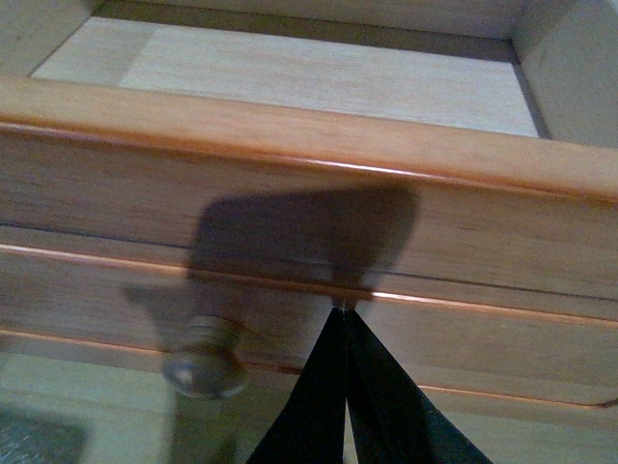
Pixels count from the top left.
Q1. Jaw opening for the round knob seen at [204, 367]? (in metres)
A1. 0.019 metres

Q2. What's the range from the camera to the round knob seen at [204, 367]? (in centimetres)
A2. 10.2 centimetres

